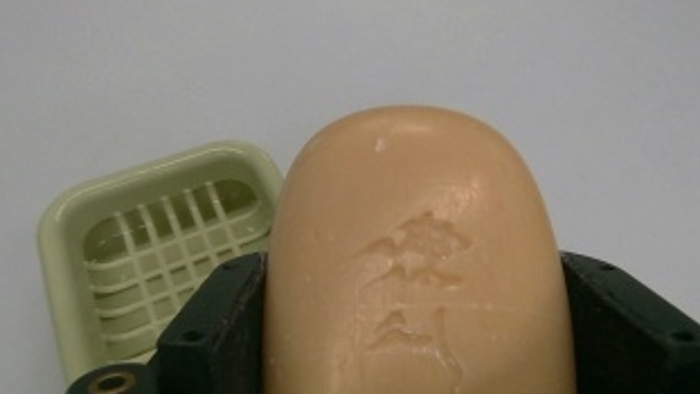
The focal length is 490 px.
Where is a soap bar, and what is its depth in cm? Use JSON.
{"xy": [422, 368], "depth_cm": 7.2}
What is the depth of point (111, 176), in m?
0.178
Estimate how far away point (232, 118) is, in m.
0.236
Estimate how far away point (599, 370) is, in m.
0.080
